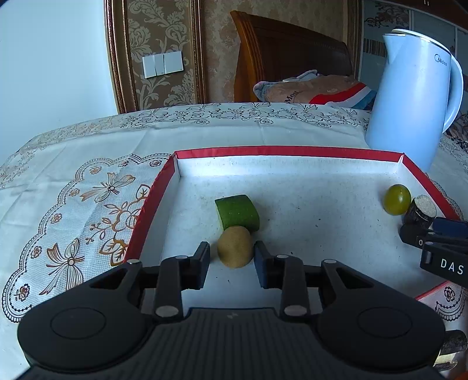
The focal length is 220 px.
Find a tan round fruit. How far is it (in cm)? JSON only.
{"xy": [234, 242], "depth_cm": 15.0}
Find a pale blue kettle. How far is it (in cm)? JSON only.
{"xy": [407, 123], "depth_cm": 24.8}
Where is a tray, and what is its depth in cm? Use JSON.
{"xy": [316, 198], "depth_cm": 22.0}
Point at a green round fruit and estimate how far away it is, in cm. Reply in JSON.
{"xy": [397, 199], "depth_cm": 17.8}
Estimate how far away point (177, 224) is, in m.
0.197
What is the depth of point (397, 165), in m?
0.245
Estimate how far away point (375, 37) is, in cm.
209.0
